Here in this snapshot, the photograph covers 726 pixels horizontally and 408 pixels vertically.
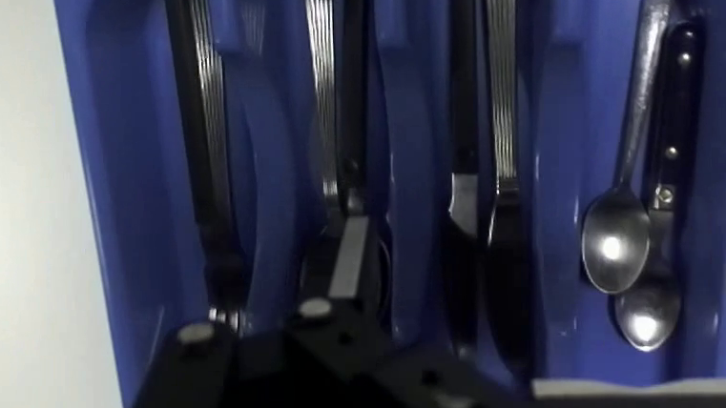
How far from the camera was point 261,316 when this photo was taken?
1.102 feet

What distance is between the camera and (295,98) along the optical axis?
321 mm

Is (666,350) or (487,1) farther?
(666,350)

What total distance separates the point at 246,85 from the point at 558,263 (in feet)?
0.513

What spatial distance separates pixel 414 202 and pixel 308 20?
0.307 ft

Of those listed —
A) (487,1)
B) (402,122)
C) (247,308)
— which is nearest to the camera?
(487,1)

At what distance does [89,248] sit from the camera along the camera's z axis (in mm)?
384

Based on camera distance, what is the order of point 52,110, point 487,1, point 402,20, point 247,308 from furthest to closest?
point 52,110 > point 247,308 > point 487,1 > point 402,20

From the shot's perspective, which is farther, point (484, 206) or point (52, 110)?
point (52, 110)

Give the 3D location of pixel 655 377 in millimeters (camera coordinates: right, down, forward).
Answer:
(134, 80, 313)

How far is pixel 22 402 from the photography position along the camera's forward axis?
426mm

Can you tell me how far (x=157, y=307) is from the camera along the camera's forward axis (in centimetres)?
35.4

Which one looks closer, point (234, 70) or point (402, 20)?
point (402, 20)

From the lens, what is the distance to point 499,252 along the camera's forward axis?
0.317 m

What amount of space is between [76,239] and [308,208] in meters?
0.132

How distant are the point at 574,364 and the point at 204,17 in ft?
0.748

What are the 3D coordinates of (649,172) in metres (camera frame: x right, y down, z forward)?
(0.123, -0.014, 0.289)

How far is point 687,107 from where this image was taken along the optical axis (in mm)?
274

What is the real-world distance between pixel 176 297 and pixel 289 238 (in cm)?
7.2

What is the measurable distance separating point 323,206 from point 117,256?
9.4 cm

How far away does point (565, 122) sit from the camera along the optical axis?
0.285m

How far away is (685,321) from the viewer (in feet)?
0.964

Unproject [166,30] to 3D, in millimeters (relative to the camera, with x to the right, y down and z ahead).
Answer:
(-89, -80, 327)
